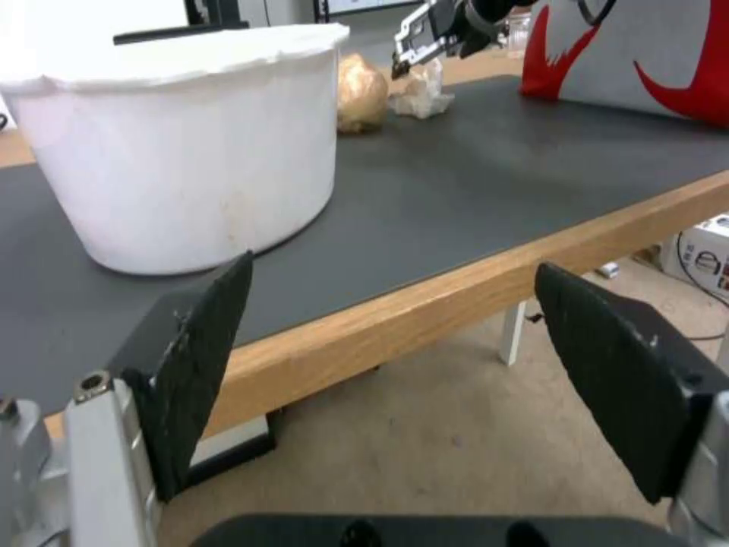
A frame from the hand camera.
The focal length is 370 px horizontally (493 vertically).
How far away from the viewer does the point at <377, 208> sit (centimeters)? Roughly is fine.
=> 28 cm from the camera.
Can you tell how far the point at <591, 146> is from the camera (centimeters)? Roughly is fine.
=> Maybe 35 cm.
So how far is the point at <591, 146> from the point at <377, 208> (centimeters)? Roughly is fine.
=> roughly 22 cm
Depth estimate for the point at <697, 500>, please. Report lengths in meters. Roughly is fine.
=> The depth is 0.07 m.
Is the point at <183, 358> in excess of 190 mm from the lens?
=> No
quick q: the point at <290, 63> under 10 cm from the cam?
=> No
